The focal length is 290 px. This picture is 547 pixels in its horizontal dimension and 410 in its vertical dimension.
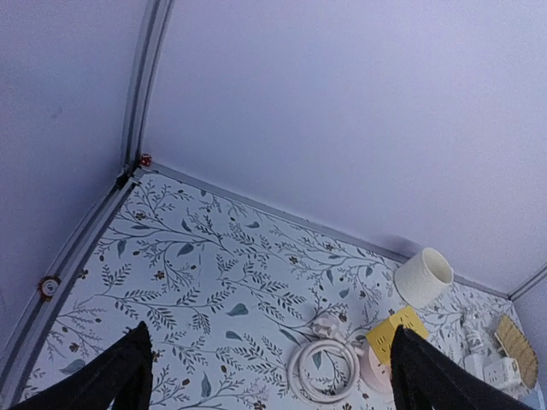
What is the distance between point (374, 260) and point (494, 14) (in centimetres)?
51.0

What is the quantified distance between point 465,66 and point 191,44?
0.431 m

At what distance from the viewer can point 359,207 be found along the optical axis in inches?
21.87

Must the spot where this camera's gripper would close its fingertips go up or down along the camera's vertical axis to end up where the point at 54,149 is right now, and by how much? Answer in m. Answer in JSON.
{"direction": "up", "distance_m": 0.111}

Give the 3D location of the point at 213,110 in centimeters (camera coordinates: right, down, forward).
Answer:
(-9.5, -14.9, 45.8)

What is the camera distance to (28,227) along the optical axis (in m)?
0.259

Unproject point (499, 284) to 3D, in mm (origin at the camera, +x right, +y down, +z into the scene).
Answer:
(714, 259, 692)

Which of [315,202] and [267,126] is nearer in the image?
[267,126]

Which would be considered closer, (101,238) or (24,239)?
(24,239)

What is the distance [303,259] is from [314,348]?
16.6 cm

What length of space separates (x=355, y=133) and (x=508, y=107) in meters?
0.301

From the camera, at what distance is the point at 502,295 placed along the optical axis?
0.694 metres

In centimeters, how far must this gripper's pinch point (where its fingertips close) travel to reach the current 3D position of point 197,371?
26.8

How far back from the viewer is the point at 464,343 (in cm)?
48.4

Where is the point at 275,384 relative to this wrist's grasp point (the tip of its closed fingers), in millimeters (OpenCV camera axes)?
(6, 181, 226)

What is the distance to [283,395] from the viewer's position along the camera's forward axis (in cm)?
31.2

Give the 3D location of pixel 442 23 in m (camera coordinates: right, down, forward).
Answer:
(0.253, -0.262, 0.324)

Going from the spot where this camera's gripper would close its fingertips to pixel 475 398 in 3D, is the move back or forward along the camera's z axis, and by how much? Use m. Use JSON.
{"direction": "back", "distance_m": 0.047}

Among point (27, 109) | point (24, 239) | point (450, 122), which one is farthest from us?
point (450, 122)

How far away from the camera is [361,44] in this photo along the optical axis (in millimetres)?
368

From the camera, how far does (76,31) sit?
211mm

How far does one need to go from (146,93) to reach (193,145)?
0.127 m

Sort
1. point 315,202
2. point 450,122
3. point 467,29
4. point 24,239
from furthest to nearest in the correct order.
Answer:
point 315,202 → point 450,122 → point 467,29 → point 24,239

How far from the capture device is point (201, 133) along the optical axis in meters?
0.488

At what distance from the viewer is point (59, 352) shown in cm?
23.9

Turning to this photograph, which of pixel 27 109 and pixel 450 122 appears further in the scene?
pixel 450 122

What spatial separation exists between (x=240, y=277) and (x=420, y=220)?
39.6 centimetres
